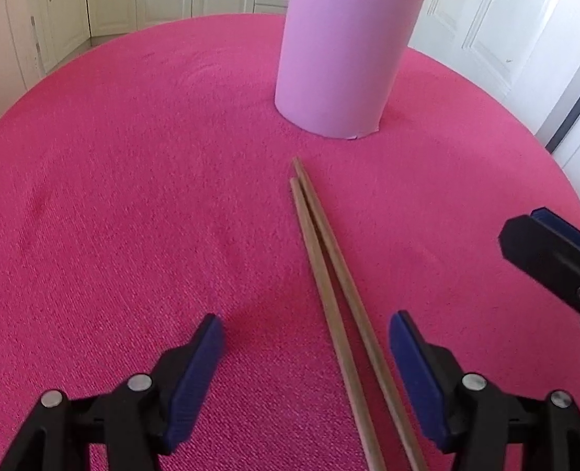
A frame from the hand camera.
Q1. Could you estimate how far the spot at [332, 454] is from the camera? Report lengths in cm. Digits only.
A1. 10.2

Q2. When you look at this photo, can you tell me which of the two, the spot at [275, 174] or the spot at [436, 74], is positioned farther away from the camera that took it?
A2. spot at [436, 74]

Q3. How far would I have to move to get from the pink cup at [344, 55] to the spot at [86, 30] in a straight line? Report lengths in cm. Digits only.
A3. 238.9

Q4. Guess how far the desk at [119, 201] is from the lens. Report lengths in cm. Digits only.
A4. 15.4

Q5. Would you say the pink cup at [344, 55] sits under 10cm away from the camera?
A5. No.

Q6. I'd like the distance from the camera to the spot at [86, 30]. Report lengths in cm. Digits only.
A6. 153.8

